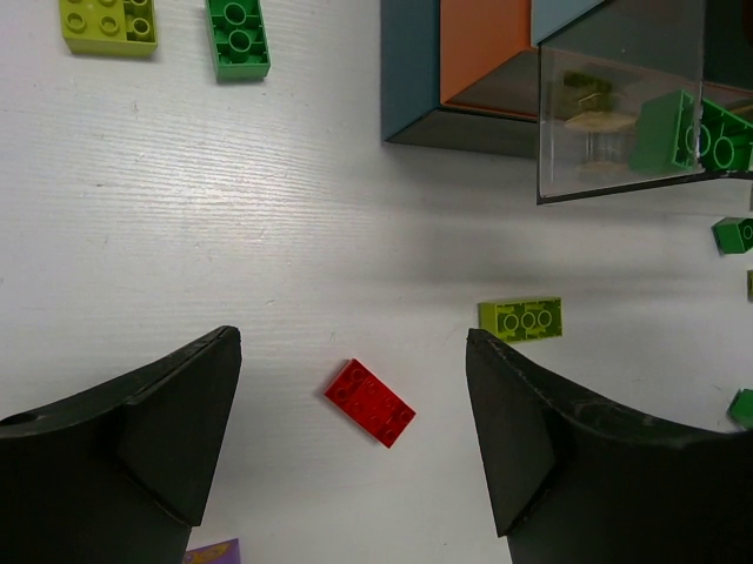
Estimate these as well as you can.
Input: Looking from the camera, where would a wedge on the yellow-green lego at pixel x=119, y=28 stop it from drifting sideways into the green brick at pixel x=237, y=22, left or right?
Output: right
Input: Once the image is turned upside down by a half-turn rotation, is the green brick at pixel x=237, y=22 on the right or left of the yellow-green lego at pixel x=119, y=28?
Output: left
